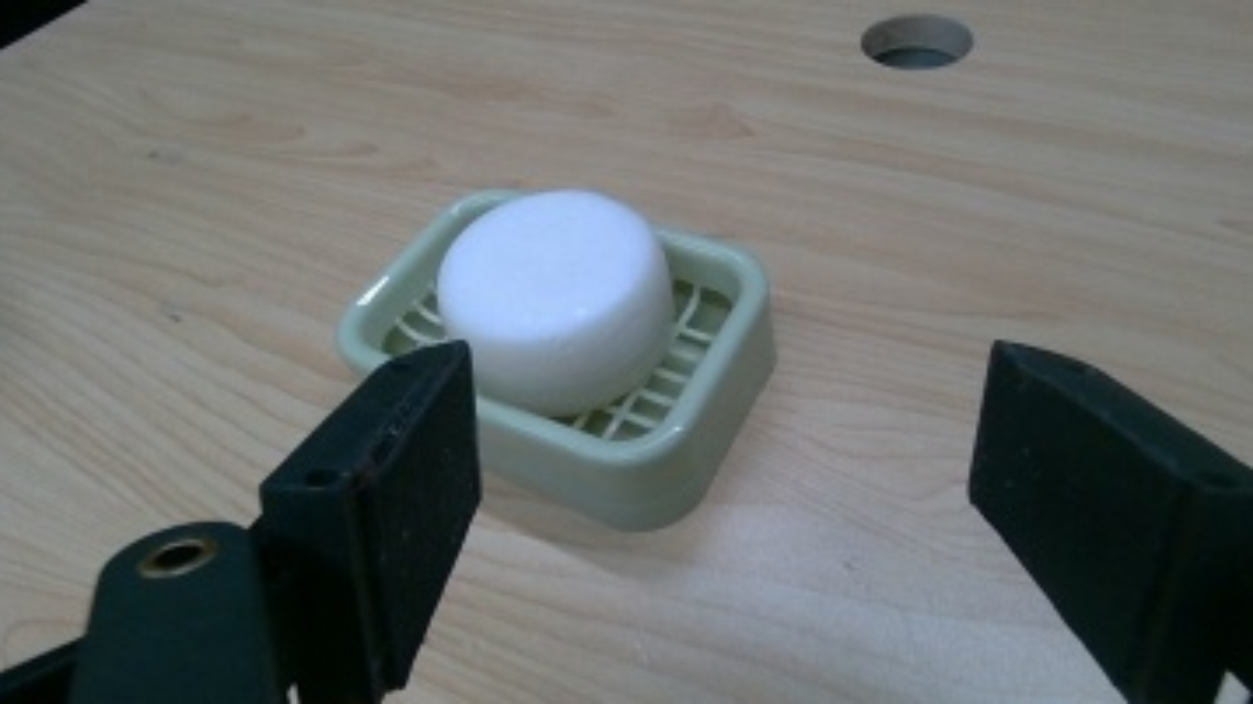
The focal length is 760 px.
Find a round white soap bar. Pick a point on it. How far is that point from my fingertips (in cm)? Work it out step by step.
Where the fingertips would meet: pixel (723, 408), depth ≈ 11.2 cm
Round white soap bar: pixel (554, 299), depth ≈ 19.9 cm
Ahead = object depth - fingertip depth = 19.9 - 11.2 = 8.7 cm
Right of the fingertips ≈ -3.7 cm
Down from the fingertips ≈ -2.3 cm
Total distance = √(ahead² + right² + down²) = √(8.7² + (-3.7)² + (-2.3)²) = 9.7 cm
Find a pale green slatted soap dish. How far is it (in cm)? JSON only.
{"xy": [719, 411], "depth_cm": 20.8}
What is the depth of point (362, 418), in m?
0.077
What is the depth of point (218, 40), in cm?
45.5
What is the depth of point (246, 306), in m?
0.298
